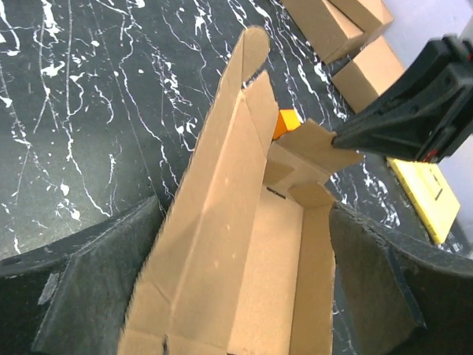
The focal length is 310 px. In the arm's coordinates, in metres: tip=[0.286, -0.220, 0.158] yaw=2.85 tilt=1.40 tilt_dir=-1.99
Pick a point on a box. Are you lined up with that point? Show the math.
Box: pixel (257, 301)
Where the gripper would land, going straight down: (142, 257)
Gap right in the picture: about 0.118 m
Gap up in the picture: about -0.027 m
Picture right, in the arm's axes = (cos(yaw), sin(yaw)) = (cos(2.85), sin(2.85)) = (-0.958, 0.287)
Picture up, in the arm's axes = (-sin(yaw), cos(yaw)) = (-0.287, -0.958)
Move = gap right * picture right + gap up * picture up = 0.118 * (-0.958, 0.287) + (-0.027) * (-0.287, -0.958) = (-0.105, 0.060) m
Target = tip + move = (0.286, -0.220) + (-0.105, 0.060) = (0.181, -0.160) m
Length of the move = sqrt((-0.105)^2 + 0.060^2) = 0.121 m
Lined up (within 0.02 m)? 0.121 >= 0.02, so no
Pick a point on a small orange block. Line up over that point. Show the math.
Small orange block: pixel (287, 123)
Where the gripper would land, going straight down: (142, 257)
Gap right in the picture: about 0.141 m
Gap up in the picture: about 0.175 m
Picture right, in the arm's axes = (cos(yaw), sin(yaw)) = (cos(2.85), sin(2.85)) = (-0.958, 0.287)
Picture up, in the arm's axes = (-sin(yaw), cos(yaw)) = (-0.287, -0.958)
Move = gap right * picture right + gap up * picture up = 0.141 * (-0.958, 0.287) + 0.175 * (-0.287, -0.958) = (-0.185, -0.127) m
Target = tip + move = (0.286, -0.220) + (-0.185, -0.127) = (0.101, -0.347) m
Length of the move = sqrt((-0.185)^2 + (-0.127)^2) = 0.224 m
Lined up to begin with (within 0.02 m)? 0.224 >= 0.02, so no
